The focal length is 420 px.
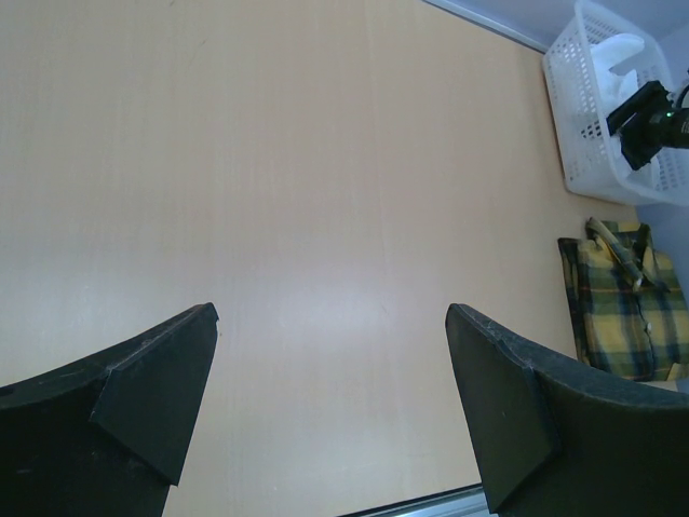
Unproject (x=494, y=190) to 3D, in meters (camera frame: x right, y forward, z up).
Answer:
(0.223, 0.629, 0.101)

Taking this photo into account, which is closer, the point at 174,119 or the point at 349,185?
the point at 174,119

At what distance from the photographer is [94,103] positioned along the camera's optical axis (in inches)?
15.78

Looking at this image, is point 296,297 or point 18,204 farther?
point 296,297

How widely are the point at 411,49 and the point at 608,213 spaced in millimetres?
463

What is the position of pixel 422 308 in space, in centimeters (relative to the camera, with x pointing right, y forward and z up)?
(9.6, 51.6, -6.1)

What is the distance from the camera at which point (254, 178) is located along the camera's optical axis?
45.6cm

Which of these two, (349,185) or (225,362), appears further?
(349,185)

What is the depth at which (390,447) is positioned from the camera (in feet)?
1.483

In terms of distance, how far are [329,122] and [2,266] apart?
359mm

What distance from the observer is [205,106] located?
17.77 inches

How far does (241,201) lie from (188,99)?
0.121 m

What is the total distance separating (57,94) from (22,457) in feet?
1.416

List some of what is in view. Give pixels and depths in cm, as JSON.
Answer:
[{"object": "bench", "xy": [270, 162], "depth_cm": 47.0}]

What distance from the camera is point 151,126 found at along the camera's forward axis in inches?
16.53

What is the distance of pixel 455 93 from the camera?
0.645m

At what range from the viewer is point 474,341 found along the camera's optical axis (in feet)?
0.386

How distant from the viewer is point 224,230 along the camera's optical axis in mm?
427
